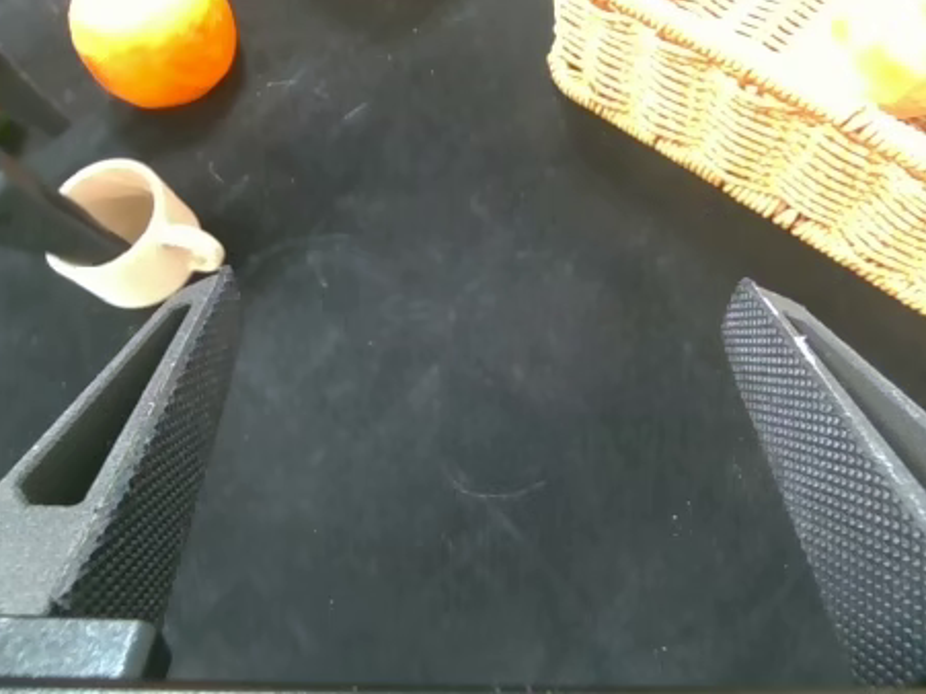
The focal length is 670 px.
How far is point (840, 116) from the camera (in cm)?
19.2
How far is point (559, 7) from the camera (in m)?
0.26
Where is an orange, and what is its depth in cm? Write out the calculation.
Location: (152, 25)
Edges: (70, 31), (235, 31)
Size in the image = 235 - 70 = 165 px
Actual size: about 7.3 cm
Depth = focal length * actual size / size in the image = 670 * 7.3 / 165 = 29.6 cm
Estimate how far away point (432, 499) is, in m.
0.24
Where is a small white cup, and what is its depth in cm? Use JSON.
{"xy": [116, 189], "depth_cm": 28.0}
